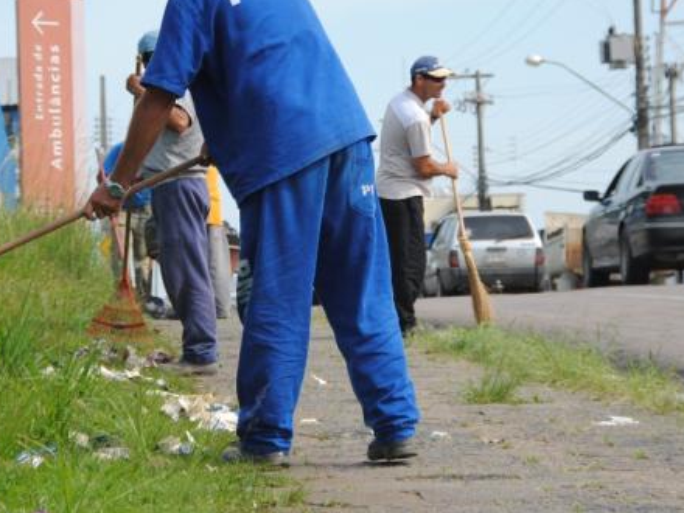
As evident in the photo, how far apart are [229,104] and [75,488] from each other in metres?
2.64

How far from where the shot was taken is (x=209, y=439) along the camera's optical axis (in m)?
10.0

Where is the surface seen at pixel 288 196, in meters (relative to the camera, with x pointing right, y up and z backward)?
(-0.17, 0.19, -9.24)

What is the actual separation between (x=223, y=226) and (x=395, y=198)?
1313mm

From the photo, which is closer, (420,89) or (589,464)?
(589,464)

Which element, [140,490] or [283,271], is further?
[283,271]

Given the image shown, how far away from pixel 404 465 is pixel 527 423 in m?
1.89

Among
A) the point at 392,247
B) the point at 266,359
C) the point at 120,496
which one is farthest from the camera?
the point at 392,247

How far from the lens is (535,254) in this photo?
52.6m

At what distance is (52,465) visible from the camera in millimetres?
7924

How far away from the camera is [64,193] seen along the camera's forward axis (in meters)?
27.9

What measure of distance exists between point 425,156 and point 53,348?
5391mm

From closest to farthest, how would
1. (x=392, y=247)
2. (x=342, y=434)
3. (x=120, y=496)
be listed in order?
(x=120, y=496) → (x=342, y=434) → (x=392, y=247)

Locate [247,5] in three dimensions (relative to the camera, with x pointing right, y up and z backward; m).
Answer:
(-0.29, 0.79, -9.27)

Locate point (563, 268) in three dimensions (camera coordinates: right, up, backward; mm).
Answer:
(4551, -239, -60855)

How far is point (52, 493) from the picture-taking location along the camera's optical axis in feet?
23.7

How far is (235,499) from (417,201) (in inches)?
396

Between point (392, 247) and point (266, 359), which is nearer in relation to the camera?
point (266, 359)

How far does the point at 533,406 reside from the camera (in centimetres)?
1227

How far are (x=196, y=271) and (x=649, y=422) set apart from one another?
4255mm

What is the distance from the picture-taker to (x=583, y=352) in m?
16.4

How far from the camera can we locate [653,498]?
8089 millimetres

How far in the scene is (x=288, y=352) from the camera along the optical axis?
9.28 meters
